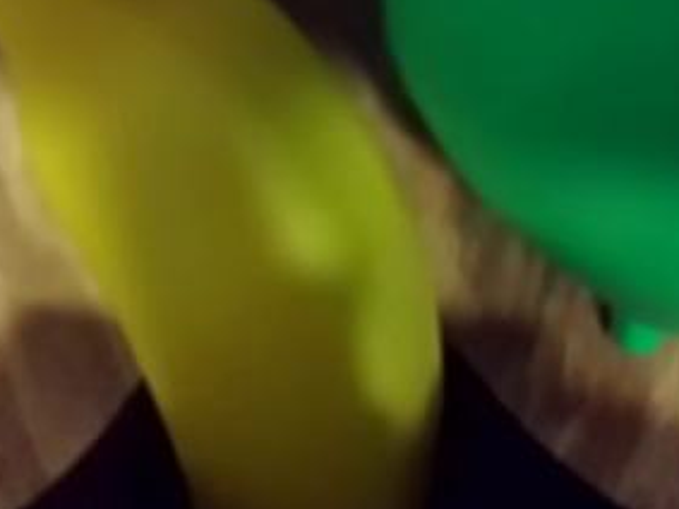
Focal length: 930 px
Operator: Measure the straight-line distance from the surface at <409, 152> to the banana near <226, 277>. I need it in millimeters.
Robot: 45
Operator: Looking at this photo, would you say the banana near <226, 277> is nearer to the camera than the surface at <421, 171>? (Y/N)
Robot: Y
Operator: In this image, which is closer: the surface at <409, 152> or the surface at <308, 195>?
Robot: surface at <308, 195>
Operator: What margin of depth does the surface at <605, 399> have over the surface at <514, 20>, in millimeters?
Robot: 75
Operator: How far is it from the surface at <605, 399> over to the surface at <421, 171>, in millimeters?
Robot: 50
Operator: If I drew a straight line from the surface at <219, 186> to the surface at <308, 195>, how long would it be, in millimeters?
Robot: 8
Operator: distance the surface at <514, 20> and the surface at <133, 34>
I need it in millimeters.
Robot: 37
